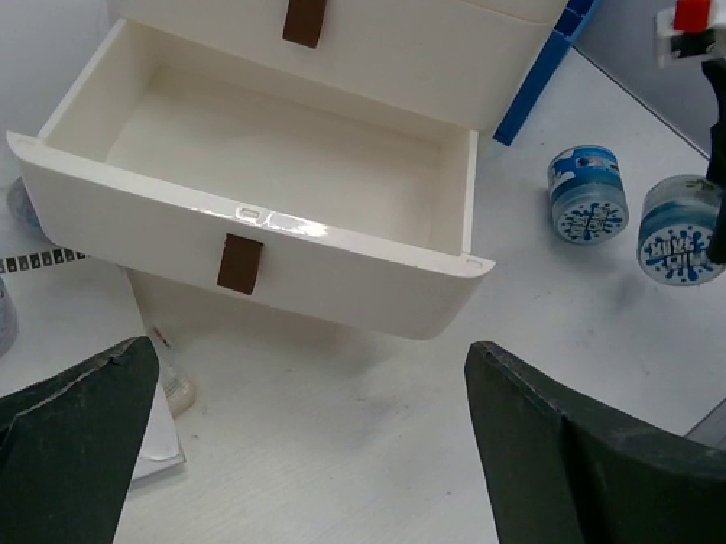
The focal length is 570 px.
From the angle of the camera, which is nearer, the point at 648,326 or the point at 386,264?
the point at 386,264

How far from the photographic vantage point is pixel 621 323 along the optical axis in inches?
20.19

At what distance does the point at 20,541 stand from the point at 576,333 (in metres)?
0.474

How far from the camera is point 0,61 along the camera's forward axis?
0.511m

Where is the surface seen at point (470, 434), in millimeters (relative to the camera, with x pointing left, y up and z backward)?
(-78, -119, -415)

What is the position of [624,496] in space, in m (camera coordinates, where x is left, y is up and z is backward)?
(-0.032, -0.028, -0.071)

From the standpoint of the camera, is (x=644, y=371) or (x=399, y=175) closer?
(x=399, y=175)

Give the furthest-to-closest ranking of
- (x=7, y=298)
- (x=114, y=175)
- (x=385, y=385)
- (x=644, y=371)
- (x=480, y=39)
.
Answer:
(x=644, y=371) > (x=385, y=385) > (x=7, y=298) > (x=480, y=39) > (x=114, y=175)

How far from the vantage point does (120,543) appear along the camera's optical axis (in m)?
0.318

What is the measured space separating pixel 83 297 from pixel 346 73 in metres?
0.238

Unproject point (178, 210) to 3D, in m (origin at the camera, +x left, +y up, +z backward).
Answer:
(0.095, 0.032, -0.289)

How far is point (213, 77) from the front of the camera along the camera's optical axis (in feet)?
1.386

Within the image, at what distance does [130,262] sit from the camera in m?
0.340

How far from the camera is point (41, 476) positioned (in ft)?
0.292

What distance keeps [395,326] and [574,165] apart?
0.288 metres

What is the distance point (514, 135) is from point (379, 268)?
377mm

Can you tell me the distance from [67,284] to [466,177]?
28.5 centimetres

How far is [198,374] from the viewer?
38.9cm

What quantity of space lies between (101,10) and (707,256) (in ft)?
2.011

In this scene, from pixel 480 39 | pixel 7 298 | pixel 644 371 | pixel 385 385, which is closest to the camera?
pixel 480 39

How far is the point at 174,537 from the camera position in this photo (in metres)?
0.327

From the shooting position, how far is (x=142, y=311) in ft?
1.328

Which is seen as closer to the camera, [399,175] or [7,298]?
[7,298]
